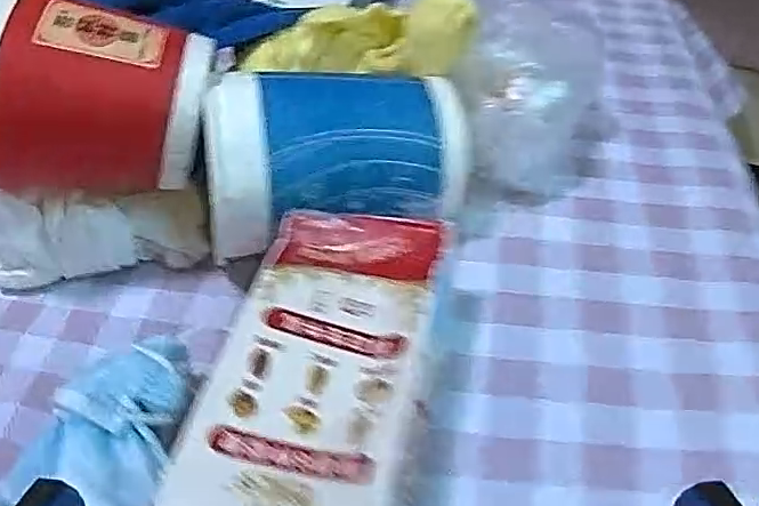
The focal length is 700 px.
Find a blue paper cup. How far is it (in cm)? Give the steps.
Location: (326, 143)
Endpoints: (205, 169), (468, 145)
Size in pixels = √((468 - 205)² + (169 - 145)²) = 264 px
Actual size ≈ 8.5 cm
Distance from the camera = focal length × actual size / size in pixels = 700 × 8.5 / 264 = 22.5 cm
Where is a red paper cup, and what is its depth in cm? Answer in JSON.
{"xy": [61, 91], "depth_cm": 18.6}
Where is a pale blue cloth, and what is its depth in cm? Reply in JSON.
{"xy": [112, 426], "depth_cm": 16.4}
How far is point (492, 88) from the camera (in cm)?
25.2
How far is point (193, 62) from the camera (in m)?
0.202
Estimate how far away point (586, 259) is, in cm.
24.4
